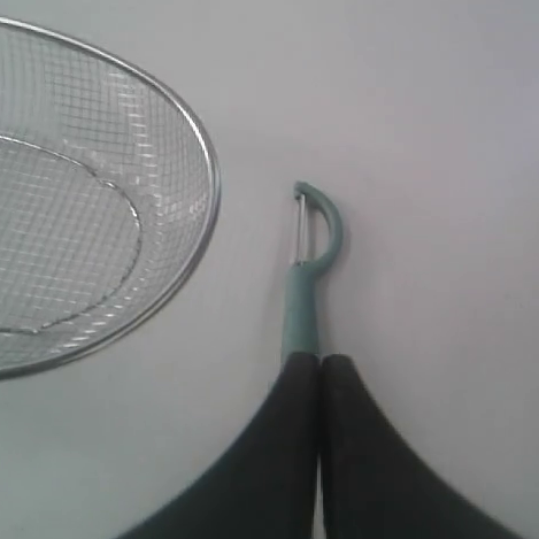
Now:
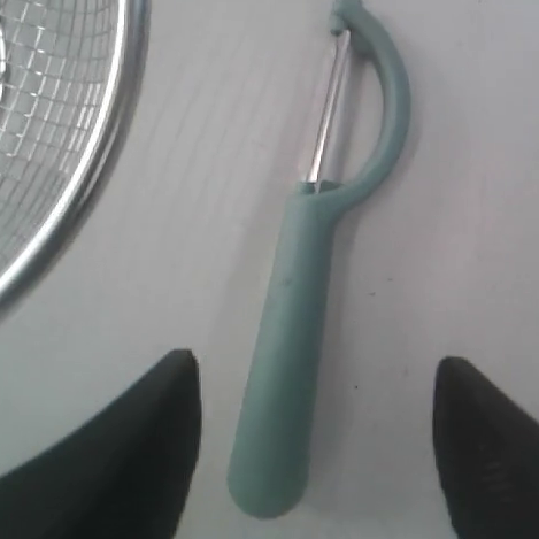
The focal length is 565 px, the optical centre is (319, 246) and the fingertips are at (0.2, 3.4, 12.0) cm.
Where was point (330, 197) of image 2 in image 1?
[309, 266]
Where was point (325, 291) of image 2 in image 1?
[315, 310]
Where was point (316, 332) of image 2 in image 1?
[314, 329]
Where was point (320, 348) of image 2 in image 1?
[318, 340]
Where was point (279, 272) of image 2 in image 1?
[289, 305]
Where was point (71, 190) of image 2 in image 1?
[198, 242]
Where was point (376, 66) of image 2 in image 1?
[321, 210]
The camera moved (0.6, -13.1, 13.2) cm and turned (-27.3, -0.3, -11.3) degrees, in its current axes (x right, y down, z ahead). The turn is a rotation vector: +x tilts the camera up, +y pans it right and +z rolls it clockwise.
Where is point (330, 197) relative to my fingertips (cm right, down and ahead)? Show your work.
Same point in image 1: (309, 266)
Lens distortion: small
With the camera's turn undone = (309, 266) rotated by (27.3, 0.3, 11.3) degrees = (336, -21)
Disparity in y = -21 - 197 = -218 px
Pixels from centre = -21 - 246 = -267 px
Depth = (focal length * move down - pixels from centre * move ahead) / disparity = (565 * (-13.1) - (-267) * 13.2) / (-218) = (-7401.5 - (-3524.4)) / (-218) = -3877.1 / (-218) = 17.8 cm
Right of the camera = (x - centre x) * depth / focal length = (330 - 319) * 17.8 / 565 = 0.3 cm
Down from the camera = (y - centre y) * depth / focal length = (197 - 246) * 17.8 / 565 = -1.5 cm
Offset = (right, down, depth) - fingertips = (0.3, -1.5, 17.8) - (0.2, 3.4, 12.0) = (0.1, -4.9, 5.8) cm
Between the fingers? no
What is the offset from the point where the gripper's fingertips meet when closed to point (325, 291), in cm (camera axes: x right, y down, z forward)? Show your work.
Same point in image 1: (315, 310)
Lens distortion: small
With the camera's turn undone = (315, 310) rotated by (27.3, 0.3, 11.3) degrees = (333, 31)
Disparity in y = 31 - 291 = -260 px
Pixels from centre = 31 - 246 = -215 px
Depth = (focal length * move down - pixels from centre * move ahead) / disparity = (565 * (-13.1) - (-215) * 13.2) / (-260) = (-7401.5 - (-2838)) / (-260) = -4563.5 / (-260) = 17.6 cm
Right of the camera = (x - centre x) * depth / focal length = (325 - 319) * 17.6 / 565 = 0.2 cm
Down from the camera = (y - centre y) * depth / focal length = (291 - 246) * 17.6 / 565 = 1.4 cm
Offset = (right, down, depth) - fingertips = (0.2, 1.4, 17.6) - (0.2, 3.4, 12.0) = (0.0, -2.0, 5.6) cm
Between the fingers? no
